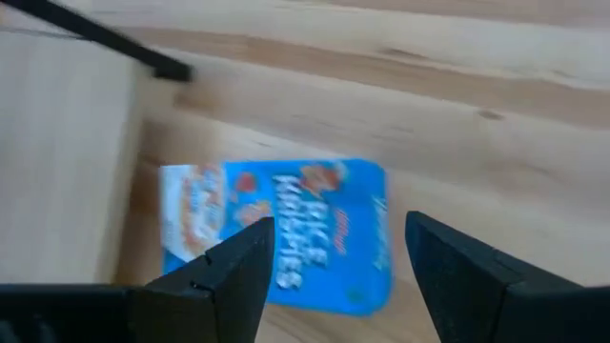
The depth of the blue cereal box at <322, 195> is 15.3 centimetres.
The side offset from the fingertips to the blue cereal box at <322, 195> works out to 0.5 centimetres left.
